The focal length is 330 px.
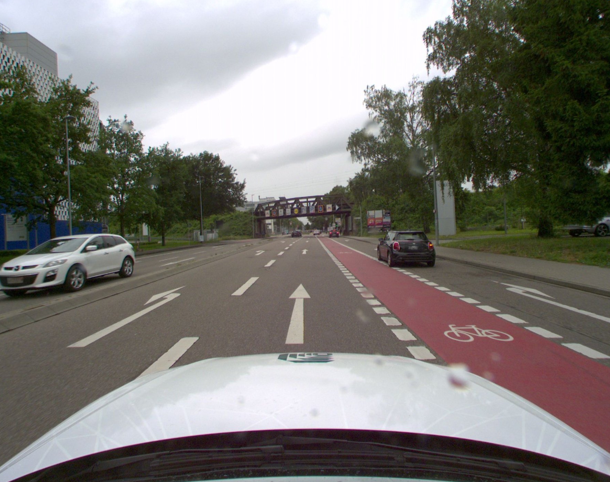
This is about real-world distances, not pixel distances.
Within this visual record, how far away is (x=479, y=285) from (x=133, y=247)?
11.7m

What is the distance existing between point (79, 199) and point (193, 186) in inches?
1090

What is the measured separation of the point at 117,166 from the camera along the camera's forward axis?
109 feet

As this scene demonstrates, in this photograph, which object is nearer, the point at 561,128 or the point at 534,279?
the point at 534,279

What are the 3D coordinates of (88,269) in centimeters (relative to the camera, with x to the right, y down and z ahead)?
(-650, 83, 990)

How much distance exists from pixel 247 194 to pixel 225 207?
16.0 ft

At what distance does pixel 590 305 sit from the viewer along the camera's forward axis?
20.9ft

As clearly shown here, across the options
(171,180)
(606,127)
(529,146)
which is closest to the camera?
(606,127)

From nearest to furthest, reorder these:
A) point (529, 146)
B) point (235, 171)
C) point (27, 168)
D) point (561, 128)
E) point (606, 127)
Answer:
point (606, 127), point (561, 128), point (529, 146), point (27, 168), point (235, 171)

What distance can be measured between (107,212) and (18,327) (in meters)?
35.2

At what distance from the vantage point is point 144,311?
650cm

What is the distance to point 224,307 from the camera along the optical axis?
21.9 ft

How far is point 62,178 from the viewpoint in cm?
2678

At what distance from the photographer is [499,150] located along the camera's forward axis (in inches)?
586

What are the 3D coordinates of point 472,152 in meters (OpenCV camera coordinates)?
(8.57, -4.53, 17.13)

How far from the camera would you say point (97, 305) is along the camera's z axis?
723cm

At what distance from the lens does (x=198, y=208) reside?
2131 inches

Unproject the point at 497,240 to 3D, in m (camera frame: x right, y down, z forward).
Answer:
(10.74, -0.02, 18.90)

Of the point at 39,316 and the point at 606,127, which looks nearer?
the point at 39,316

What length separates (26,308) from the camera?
24.2 ft

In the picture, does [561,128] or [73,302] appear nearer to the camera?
[73,302]

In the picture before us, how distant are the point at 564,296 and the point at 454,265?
577 centimetres

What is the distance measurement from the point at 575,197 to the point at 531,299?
7.12 meters
